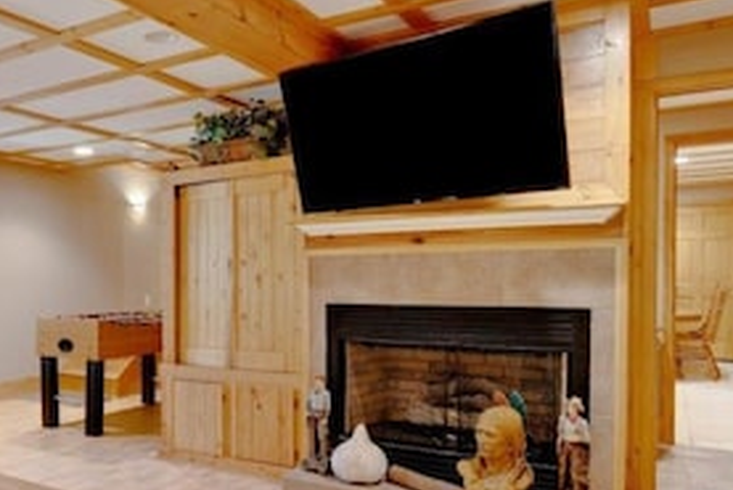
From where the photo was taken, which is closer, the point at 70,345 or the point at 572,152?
the point at 572,152

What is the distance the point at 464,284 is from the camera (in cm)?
374

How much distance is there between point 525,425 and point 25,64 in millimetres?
3356

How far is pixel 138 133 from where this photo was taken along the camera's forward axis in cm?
543

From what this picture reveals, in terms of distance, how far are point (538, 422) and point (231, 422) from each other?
1783 millimetres

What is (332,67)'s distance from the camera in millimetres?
3371

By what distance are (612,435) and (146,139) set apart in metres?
4.12

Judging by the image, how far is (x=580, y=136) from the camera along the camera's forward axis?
3481mm

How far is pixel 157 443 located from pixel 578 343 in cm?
291

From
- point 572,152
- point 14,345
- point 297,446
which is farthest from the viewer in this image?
point 14,345

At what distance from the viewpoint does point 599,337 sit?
3.51m

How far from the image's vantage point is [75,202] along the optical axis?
23.0 ft

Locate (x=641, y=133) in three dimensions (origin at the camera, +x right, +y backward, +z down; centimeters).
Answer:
(132, -400, -57)

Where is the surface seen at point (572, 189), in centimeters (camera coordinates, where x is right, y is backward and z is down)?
(86, -340, -25)

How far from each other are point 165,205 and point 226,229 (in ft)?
1.71

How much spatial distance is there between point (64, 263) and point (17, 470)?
3468mm

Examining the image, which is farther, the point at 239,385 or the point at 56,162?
the point at 56,162

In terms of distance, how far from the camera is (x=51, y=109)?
4.45 meters

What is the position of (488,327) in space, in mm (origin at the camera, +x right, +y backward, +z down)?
(548, -3681, 420)

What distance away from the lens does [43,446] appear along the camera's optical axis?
14.5 ft

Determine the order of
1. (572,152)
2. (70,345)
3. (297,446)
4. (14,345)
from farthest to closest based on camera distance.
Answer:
(14,345), (70,345), (297,446), (572,152)

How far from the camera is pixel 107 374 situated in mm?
5306

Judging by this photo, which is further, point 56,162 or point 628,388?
point 56,162
